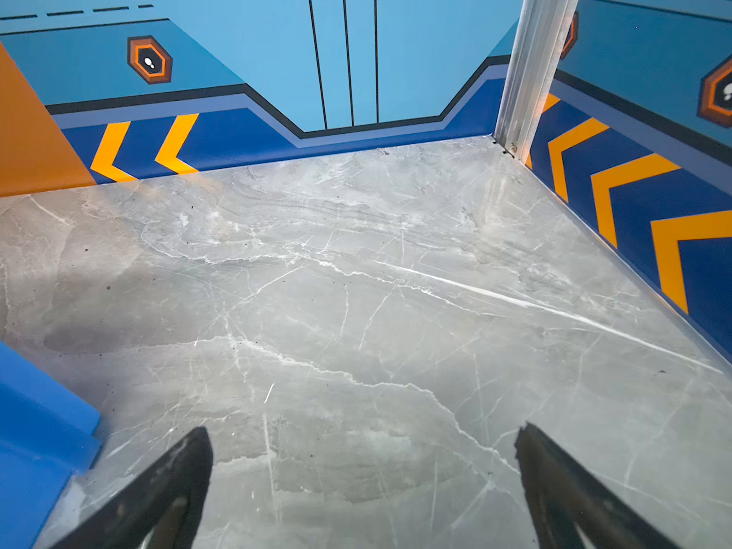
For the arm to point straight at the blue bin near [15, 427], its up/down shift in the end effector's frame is 3.0 cm down.
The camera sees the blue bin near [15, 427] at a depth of 13.2 cm.
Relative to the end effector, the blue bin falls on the left.
